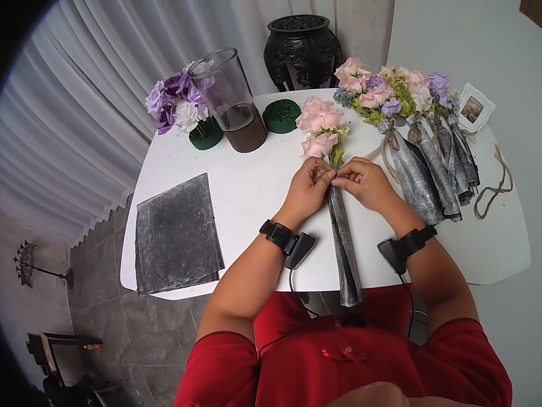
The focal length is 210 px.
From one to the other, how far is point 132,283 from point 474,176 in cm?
92.6

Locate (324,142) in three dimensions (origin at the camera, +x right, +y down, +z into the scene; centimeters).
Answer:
(10.2, -12.2, 38.9)

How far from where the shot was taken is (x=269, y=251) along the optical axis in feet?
1.127

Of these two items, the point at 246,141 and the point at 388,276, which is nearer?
the point at 388,276

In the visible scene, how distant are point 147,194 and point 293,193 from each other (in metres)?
0.455

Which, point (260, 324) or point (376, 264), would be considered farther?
point (260, 324)

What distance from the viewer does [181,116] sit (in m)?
0.412

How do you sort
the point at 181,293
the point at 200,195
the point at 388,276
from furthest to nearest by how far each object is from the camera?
the point at 200,195, the point at 181,293, the point at 388,276

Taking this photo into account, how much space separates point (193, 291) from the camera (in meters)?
0.412

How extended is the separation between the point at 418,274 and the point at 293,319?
1.148 feet

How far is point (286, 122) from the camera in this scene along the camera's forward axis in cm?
48.0

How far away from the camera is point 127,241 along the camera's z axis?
513 mm

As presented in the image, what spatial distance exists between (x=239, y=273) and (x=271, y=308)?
10.61 inches

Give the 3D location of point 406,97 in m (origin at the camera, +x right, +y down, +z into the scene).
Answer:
(0.337, -0.282, 0.400)

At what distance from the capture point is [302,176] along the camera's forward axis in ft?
1.184

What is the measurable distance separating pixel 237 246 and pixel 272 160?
0.213 metres

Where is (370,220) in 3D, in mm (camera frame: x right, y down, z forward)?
(198, 34, 384)

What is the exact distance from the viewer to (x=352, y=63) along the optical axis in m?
0.414

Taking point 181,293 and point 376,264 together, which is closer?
point 376,264

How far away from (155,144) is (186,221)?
358 mm

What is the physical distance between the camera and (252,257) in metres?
0.343

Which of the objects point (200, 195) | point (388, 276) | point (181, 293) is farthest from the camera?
point (200, 195)

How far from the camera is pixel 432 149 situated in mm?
360
